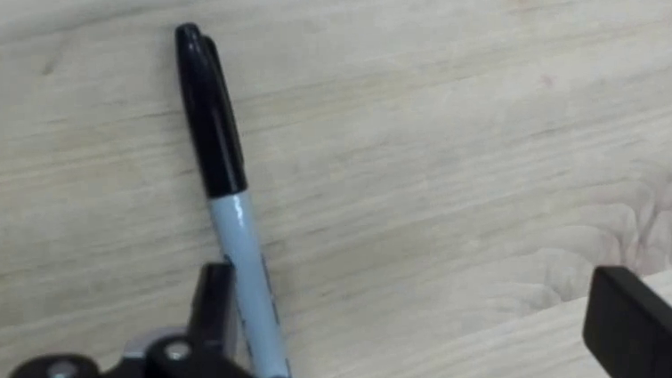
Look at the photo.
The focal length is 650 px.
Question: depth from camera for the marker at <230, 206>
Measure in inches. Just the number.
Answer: 7.7

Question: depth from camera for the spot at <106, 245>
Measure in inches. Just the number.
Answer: 7.6

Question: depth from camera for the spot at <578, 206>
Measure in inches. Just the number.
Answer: 9.2

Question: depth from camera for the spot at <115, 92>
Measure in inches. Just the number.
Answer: 7.6

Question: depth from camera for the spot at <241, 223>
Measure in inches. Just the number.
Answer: 7.8

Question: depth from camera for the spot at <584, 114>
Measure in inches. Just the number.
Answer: 9.2

